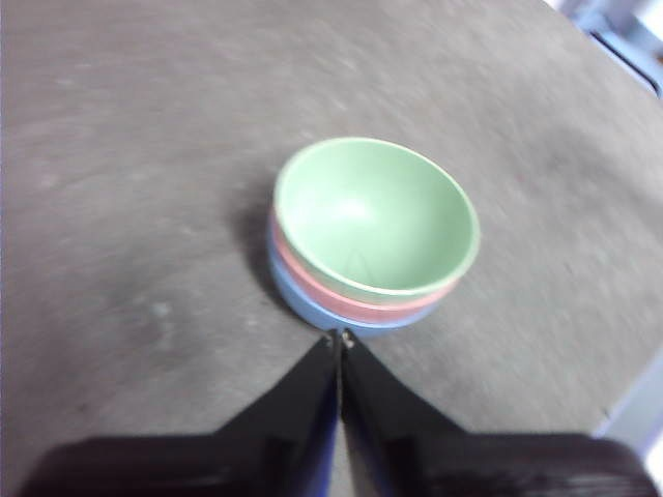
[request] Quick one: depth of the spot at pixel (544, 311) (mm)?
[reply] 490 mm
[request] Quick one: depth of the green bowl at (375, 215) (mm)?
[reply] 443 mm
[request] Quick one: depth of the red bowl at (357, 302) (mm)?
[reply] 312 mm
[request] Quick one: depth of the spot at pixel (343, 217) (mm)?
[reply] 446 mm
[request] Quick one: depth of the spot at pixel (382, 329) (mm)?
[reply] 348 mm
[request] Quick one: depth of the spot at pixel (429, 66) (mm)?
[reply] 696 mm
